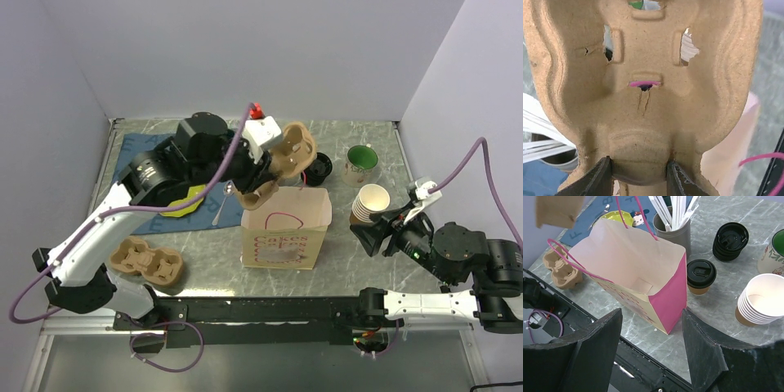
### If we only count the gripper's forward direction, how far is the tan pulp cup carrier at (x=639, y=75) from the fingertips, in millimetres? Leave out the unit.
52

